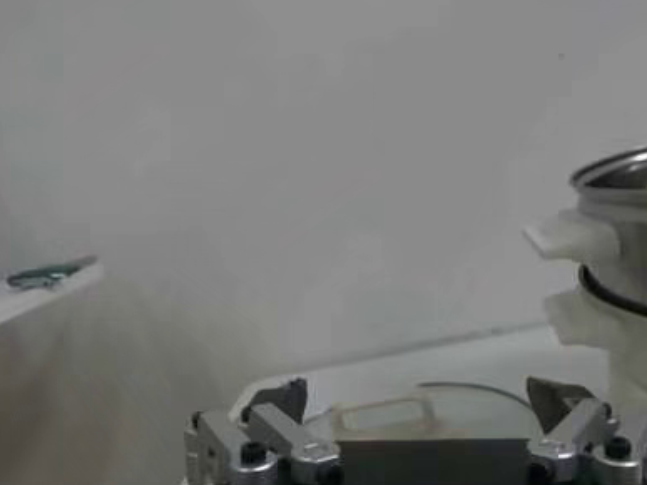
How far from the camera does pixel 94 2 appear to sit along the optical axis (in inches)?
28.02

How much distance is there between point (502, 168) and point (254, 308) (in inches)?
14.68

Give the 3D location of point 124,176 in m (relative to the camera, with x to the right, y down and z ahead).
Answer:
(-0.255, -0.085, 0.751)

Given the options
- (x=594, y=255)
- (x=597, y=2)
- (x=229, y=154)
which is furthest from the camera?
(x=229, y=154)

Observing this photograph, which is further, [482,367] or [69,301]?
[69,301]

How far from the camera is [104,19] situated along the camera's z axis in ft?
2.342

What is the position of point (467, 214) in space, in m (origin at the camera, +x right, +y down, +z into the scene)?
(0.182, -0.035, 0.678)

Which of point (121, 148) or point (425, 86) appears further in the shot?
point (121, 148)

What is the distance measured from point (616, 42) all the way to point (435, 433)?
48.8 cm

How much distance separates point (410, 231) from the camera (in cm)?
69.6

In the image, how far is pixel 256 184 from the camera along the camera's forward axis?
720mm

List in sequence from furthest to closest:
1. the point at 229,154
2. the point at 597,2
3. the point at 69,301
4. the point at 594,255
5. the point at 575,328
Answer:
the point at 69,301 → the point at 229,154 → the point at 597,2 → the point at 575,328 → the point at 594,255

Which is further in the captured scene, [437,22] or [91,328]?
[91,328]

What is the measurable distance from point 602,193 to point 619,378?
13.7cm

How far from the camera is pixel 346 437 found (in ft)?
1.515

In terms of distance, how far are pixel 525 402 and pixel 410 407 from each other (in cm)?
13.4

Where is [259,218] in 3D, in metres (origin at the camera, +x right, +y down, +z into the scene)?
(-0.080, -0.031, 0.728)

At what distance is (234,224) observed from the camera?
73.7cm

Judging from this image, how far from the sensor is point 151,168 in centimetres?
74.1

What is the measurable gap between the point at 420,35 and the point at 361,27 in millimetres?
70

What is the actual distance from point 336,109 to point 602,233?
430 mm

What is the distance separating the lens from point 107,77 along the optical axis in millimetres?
728

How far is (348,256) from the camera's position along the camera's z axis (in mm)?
718
